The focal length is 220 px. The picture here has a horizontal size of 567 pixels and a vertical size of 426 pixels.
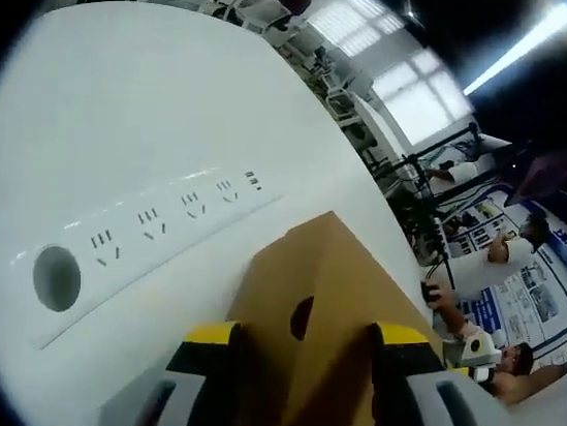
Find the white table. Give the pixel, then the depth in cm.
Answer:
(165, 102), 20.2 cm

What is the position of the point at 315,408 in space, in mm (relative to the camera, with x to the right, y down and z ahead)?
(11, 79, 60)

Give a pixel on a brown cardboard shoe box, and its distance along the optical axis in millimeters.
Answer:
(321,273), 102 millimeters

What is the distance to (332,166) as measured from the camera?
43.1 cm

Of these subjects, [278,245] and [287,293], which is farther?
[278,245]

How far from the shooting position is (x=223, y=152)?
23.6 cm

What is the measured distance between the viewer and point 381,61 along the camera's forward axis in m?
3.440

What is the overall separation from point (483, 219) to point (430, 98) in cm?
269.5

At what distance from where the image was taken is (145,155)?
16.3 cm

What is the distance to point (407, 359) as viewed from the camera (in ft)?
0.204

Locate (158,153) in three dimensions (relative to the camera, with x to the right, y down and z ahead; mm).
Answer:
(-118, -57, 174)

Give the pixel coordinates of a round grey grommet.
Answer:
[57, 278]

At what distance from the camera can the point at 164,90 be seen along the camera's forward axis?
20.8 centimetres

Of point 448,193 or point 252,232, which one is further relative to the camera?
point 448,193

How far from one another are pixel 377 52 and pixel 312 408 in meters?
5.231

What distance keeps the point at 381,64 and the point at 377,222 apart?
474.6cm

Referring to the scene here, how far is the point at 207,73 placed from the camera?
28.1 cm

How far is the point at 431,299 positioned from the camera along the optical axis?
513mm

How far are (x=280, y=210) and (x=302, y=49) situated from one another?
4.238 meters

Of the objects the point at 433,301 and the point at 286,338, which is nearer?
the point at 286,338
